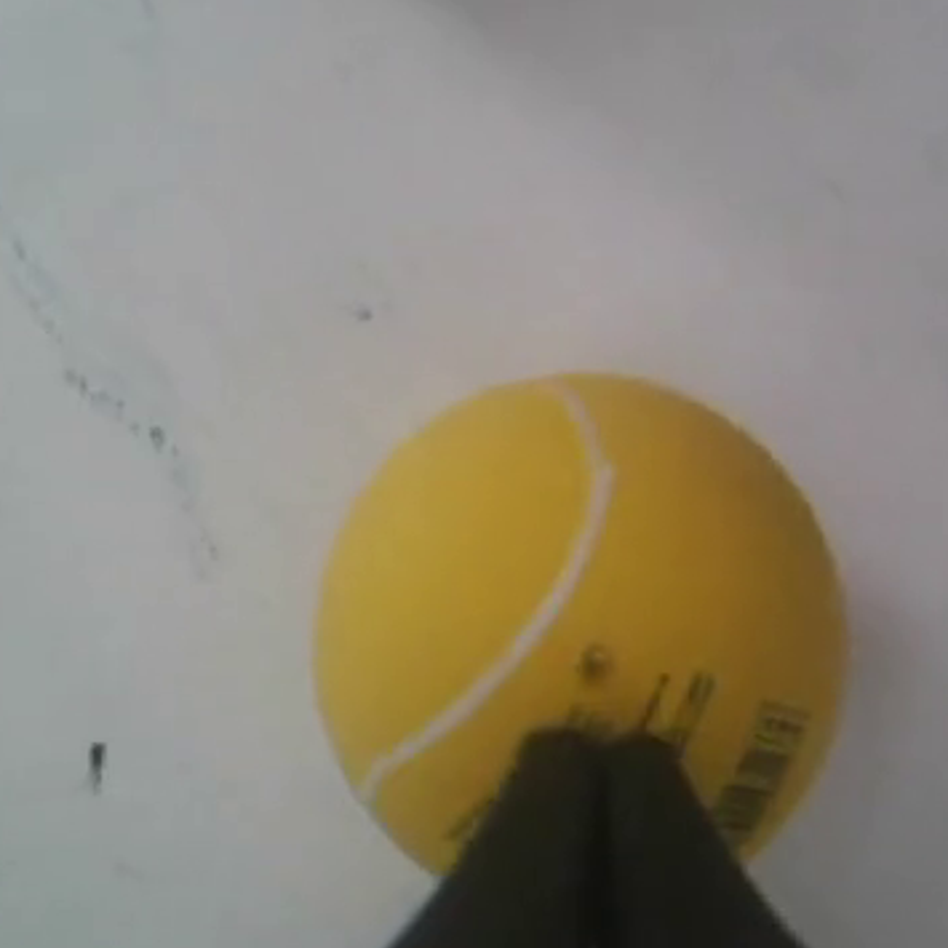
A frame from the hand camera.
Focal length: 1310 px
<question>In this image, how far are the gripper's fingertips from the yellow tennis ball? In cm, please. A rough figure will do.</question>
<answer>2 cm</answer>
